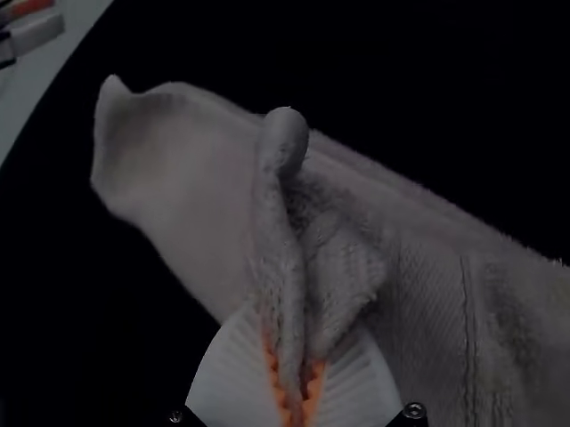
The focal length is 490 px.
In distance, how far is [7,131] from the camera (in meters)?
0.518

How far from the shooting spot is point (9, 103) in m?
0.560

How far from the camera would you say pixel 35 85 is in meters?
0.521

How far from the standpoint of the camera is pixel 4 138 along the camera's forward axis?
0.515 meters

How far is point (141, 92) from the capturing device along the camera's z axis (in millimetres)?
363
